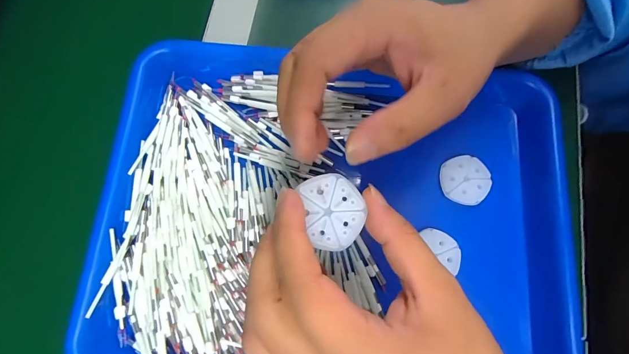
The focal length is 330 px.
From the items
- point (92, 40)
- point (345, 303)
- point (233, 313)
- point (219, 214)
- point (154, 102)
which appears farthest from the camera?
point (92, 40)

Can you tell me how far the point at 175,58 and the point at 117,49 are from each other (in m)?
0.561

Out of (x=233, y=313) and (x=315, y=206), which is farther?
(x=233, y=313)

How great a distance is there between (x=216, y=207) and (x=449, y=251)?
0.576 ft

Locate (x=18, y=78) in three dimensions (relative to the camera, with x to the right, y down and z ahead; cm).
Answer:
(-57.4, -19.1, 63.8)

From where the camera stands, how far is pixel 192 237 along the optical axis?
0.232 metres

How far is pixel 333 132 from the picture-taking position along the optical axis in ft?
0.870

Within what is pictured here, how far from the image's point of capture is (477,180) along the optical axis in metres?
0.253

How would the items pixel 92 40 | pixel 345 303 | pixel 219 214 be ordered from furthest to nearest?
pixel 92 40
pixel 219 214
pixel 345 303

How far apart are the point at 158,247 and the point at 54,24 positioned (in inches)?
25.64

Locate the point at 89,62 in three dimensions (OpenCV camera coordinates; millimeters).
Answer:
(-471, -240, 687)

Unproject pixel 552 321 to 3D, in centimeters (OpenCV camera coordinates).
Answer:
(17.9, 10.9, 24.3)

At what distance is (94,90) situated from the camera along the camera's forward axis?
2.356 ft

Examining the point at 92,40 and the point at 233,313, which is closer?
the point at 233,313

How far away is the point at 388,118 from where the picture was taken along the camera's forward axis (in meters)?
0.162

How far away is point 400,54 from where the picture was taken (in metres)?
0.168

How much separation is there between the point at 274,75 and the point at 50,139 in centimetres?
70.1

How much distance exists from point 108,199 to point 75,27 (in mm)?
601

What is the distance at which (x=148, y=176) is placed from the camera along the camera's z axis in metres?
0.244

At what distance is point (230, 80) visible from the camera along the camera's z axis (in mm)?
272

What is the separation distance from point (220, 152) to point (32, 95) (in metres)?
0.658

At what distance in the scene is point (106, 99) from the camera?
73.8 cm

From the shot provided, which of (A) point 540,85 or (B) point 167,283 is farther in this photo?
(A) point 540,85
